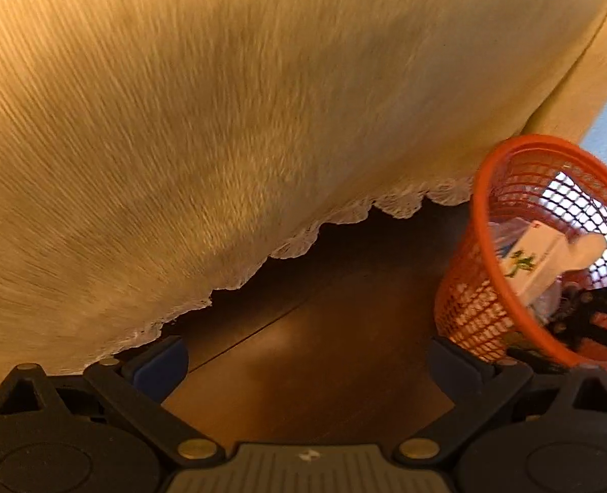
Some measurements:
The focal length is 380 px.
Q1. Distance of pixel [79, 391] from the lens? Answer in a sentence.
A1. The range from the camera to pixel [79, 391] is 8.0cm.

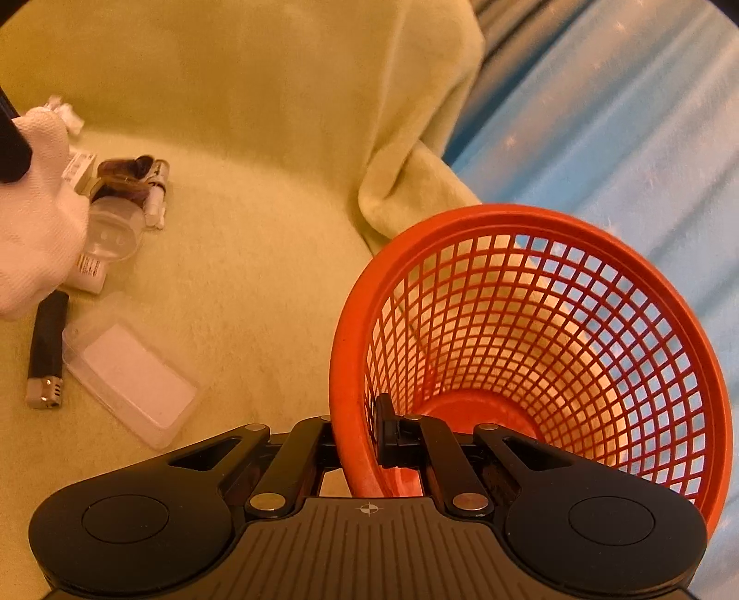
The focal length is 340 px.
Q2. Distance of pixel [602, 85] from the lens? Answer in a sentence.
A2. The range from the camera to pixel [602, 85] is 36.6cm.

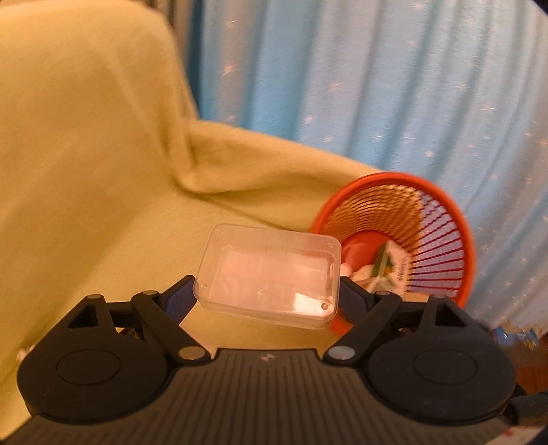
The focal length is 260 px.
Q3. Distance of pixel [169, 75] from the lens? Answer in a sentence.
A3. The range from the camera to pixel [169, 75] is 39.2cm.

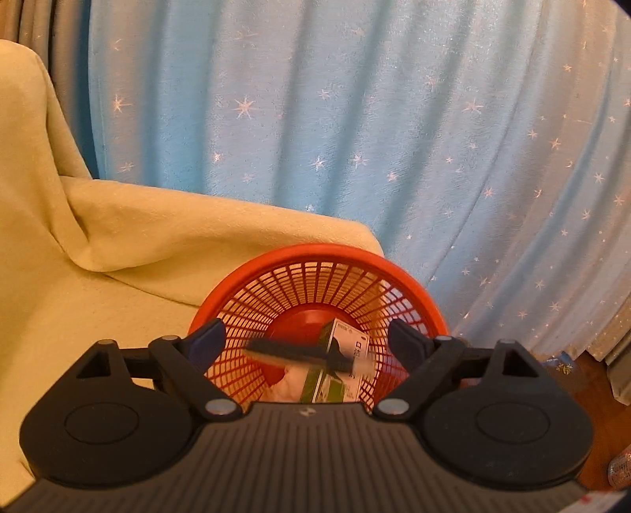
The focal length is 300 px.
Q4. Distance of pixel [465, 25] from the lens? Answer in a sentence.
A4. The range from the camera to pixel [465, 25] is 35.2cm.

